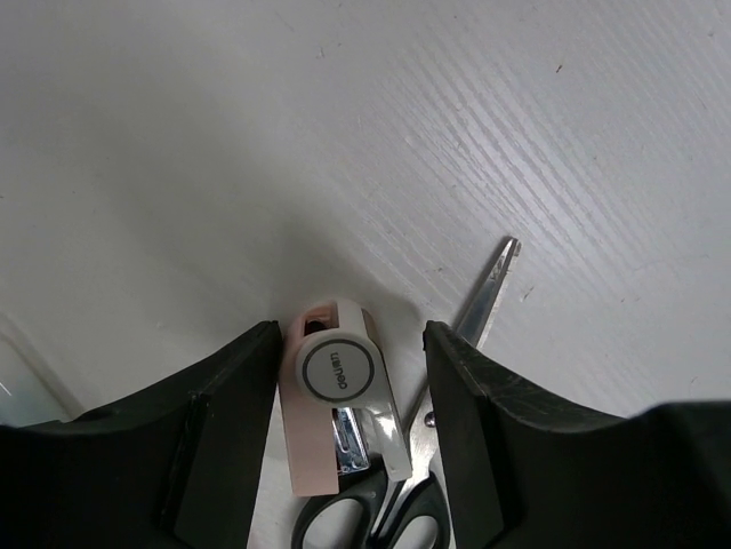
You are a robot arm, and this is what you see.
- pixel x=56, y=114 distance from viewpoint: 122 mm.
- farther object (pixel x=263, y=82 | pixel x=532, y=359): Pixel x=532, y=359.
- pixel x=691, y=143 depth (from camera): 147 mm.
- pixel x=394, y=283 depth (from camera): 150 mm.
